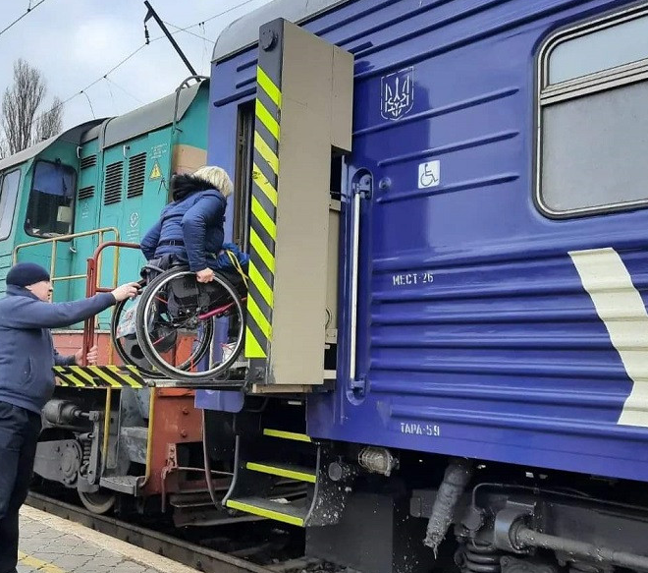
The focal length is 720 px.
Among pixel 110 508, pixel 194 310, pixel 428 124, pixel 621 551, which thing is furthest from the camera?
pixel 110 508

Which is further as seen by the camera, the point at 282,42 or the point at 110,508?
the point at 110,508

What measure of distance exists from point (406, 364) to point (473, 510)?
721 millimetres

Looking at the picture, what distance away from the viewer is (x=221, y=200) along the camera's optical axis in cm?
404

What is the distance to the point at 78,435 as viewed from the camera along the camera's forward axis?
21.5ft

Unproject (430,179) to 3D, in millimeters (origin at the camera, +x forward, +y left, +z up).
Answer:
(3365, -497, 500)

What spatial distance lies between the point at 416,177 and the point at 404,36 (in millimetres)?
723

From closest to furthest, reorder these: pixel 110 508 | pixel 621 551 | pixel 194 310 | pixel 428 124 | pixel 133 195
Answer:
pixel 621 551
pixel 428 124
pixel 194 310
pixel 110 508
pixel 133 195

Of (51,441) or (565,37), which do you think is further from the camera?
(51,441)

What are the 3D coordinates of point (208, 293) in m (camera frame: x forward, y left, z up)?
(4.12, 0.66, -0.04)

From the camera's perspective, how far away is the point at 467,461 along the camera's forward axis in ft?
10.8

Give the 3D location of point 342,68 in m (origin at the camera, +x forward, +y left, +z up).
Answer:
(3.73, -0.09, 1.13)

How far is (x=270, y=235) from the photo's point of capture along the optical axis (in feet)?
11.3

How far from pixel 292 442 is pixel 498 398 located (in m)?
1.88

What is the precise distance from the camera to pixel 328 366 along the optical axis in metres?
3.73

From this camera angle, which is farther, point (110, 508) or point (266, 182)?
point (110, 508)

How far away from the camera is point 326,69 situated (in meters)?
3.65

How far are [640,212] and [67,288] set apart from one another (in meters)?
6.93

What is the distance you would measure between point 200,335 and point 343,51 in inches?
72.9

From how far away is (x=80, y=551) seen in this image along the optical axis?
4.96 m

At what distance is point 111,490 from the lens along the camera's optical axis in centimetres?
647

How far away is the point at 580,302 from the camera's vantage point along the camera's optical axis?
2718 millimetres

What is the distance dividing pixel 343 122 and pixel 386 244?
27.4 inches
